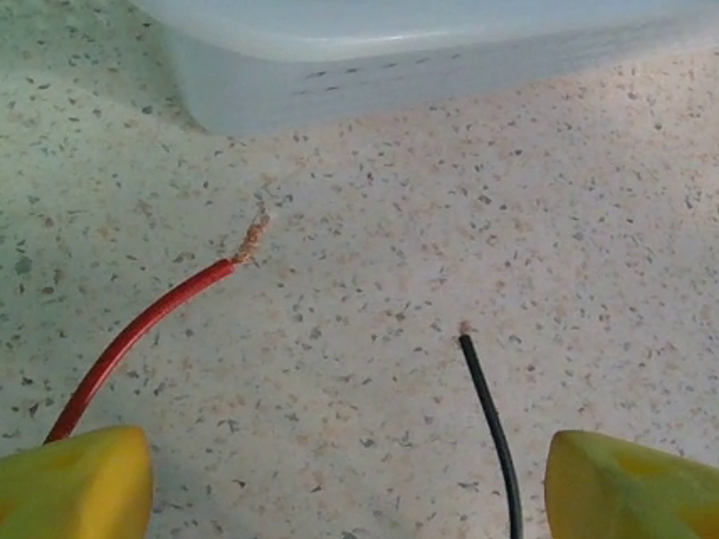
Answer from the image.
Work out how far the surface at (x=481, y=101) is from the camera's viewpoint.
A. 25cm B. 52cm
A
Can you tell how far the surface at (x=689, y=427) is from the camera?
A. 14cm B. 24cm C. 40cm D. 8cm
B
How much distance separates the camera from the surface at (x=341, y=509)?
A. 28cm B. 12cm C. 19cm
C
Please report the distance between the lens and the surface at (x=378, y=501).
A. 19cm B. 40cm
A
